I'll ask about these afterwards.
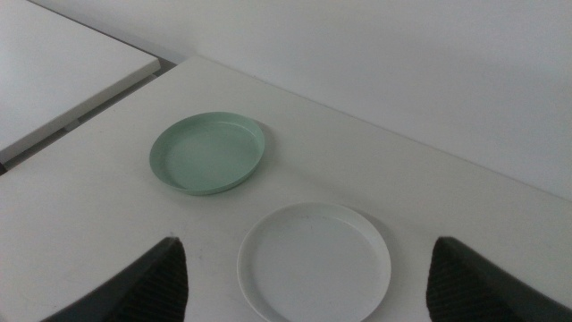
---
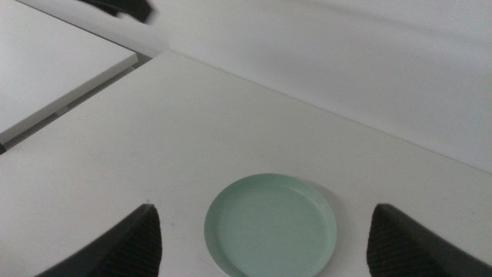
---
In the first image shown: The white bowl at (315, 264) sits 413 mm from the gripper's fingertips.
